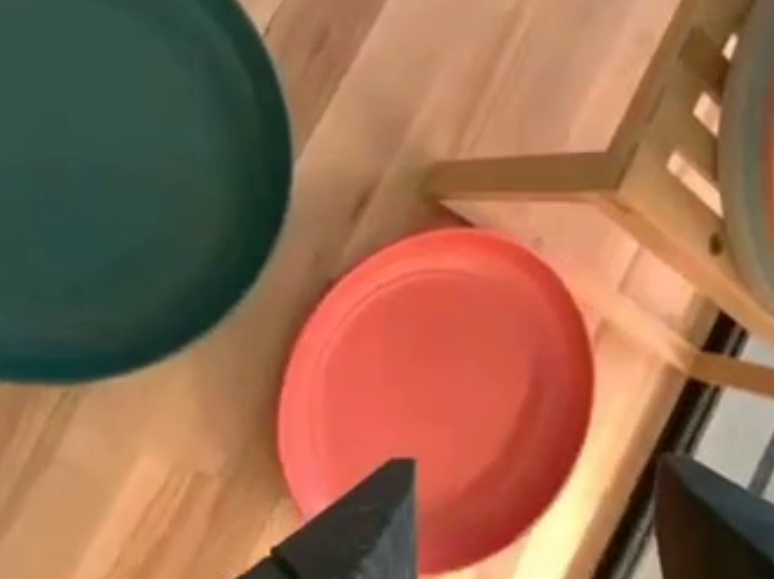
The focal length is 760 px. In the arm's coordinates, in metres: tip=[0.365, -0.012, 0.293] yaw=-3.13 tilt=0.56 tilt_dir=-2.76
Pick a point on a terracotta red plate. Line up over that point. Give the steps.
Terracotta red plate: pixel (439, 378)
Going straight down, the gripper lands at: (184, 311)
Error right in the picture ≈ 0.140 m
Error up in the picture ≈ -0.047 m
Picture right, in the arm's axes = (cos(yaw), sin(yaw)) = (cos(-3.13), sin(-3.13)) = (-1.000, -0.012)
Picture up, in the arm's axes = (-sin(yaw), cos(yaw)) = (0.012, -1.000)
Move = error right · picture right + error up · picture up = 0.140 · (-1.000, -0.012) + (-0.047) · (0.012, -1.000) = (-0.141, 0.045) m
Goal = tip + move = (0.365, -0.012) + (-0.141, 0.045) = (0.224, 0.033) m
Length of the move = √((-0.141)² + 0.045²) = 0.148 m
Lined up before moving (within 0.02 m)? 0.148 ≥ 0.02, so no
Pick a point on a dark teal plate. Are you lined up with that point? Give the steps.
Dark teal plate: pixel (5, 127)
Going straight down, the gripper lands at: (184, 311)
Error right in the picture ≈ -0.065 m
Error up in the picture ≈ 0.079 m
Picture right, in the arm's axes = (cos(yaw), sin(yaw)) = (cos(-3.13), sin(-3.13)) = (-1.000, -0.012)
Picture up, in the arm's axes = (-sin(yaw), cos(yaw)) = (0.012, -1.000)
Move = error right · picture right + error up · picture up = -0.065 · (-1.000, -0.012) + 0.079 · (0.012, -1.000) = (0.066, -0.078) m
Goal = tip + move = (0.365, -0.012) + (0.066, -0.078) = (0.431, -0.090) m
Length of the move = √(0.066² + (-0.078)²) = 0.102 m
Lined up (within 0.02 m)? 0.102 ≥ 0.02, so no
